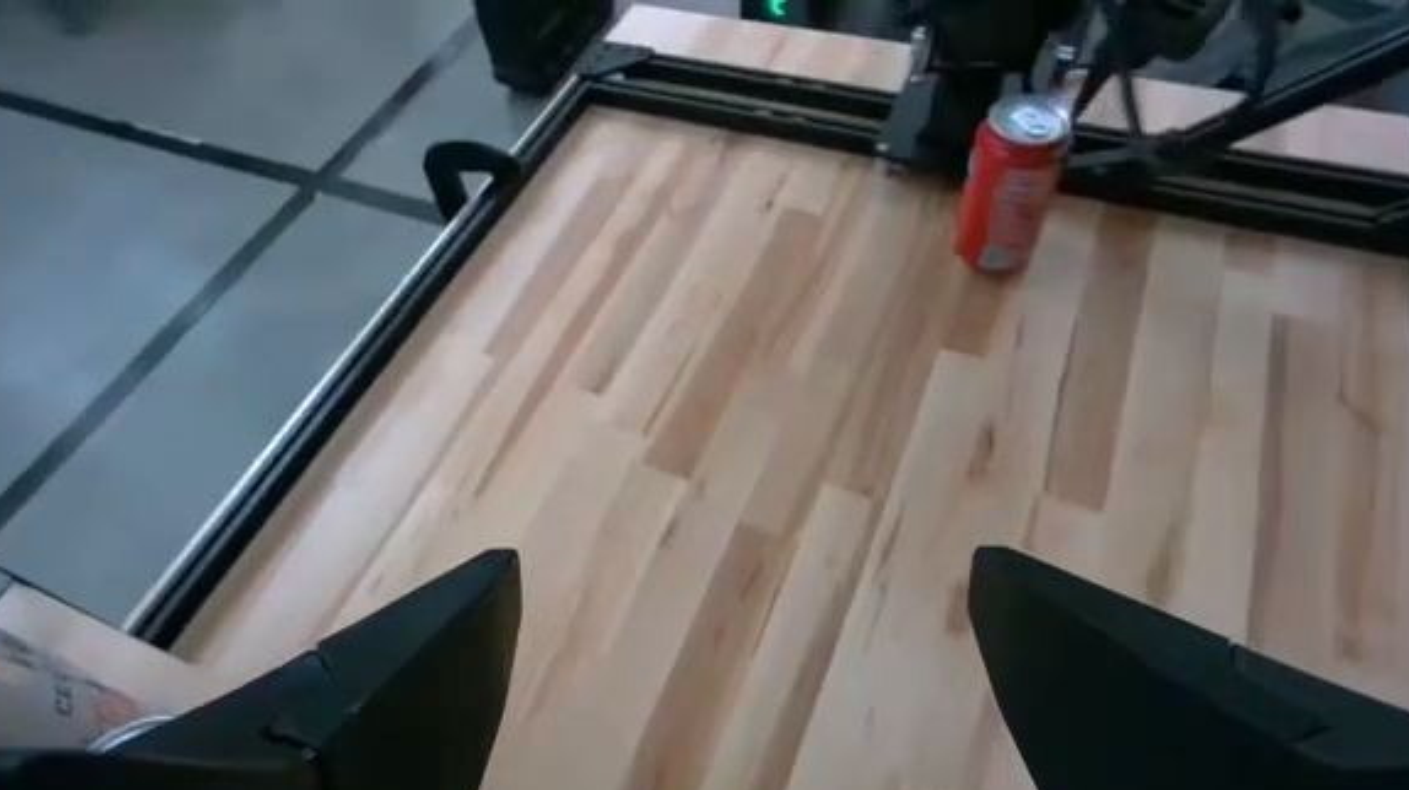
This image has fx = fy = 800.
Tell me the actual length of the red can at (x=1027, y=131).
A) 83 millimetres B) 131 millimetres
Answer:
B
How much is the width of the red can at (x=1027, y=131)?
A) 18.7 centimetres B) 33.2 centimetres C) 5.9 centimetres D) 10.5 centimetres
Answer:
C
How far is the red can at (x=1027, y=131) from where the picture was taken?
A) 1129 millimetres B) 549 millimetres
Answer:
B
